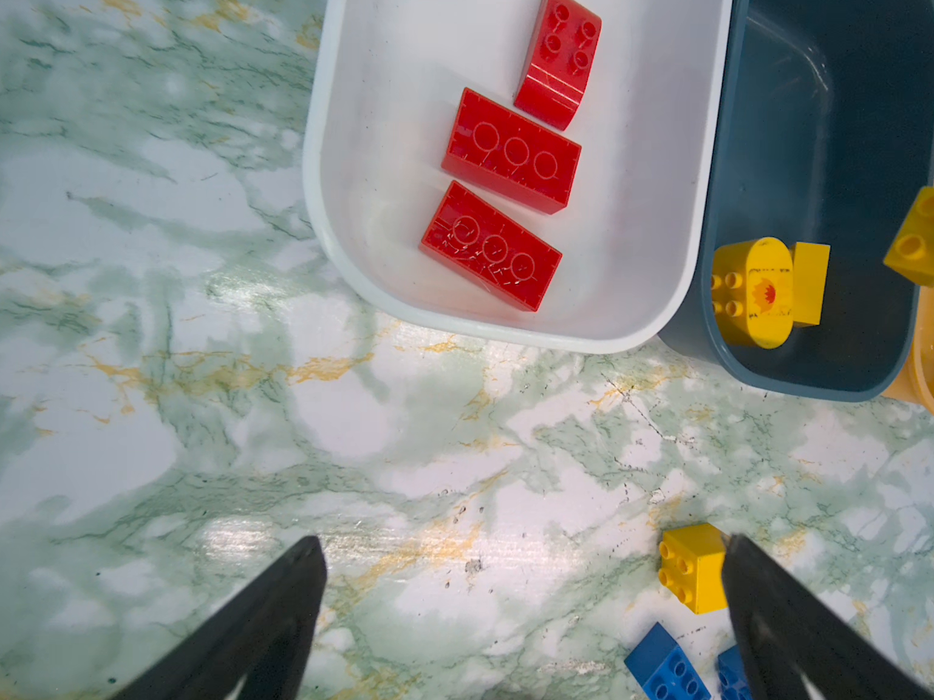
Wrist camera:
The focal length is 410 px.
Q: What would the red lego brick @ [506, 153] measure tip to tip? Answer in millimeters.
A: It comes to about 64 mm.
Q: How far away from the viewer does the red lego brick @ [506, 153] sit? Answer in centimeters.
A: 21 cm, roughly.
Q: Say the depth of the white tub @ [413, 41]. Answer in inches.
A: Roughly 8 in from the viewpoint.
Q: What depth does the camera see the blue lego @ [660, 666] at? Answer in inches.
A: That's 10 in.
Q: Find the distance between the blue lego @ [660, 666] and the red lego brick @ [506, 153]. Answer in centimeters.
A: 29 cm
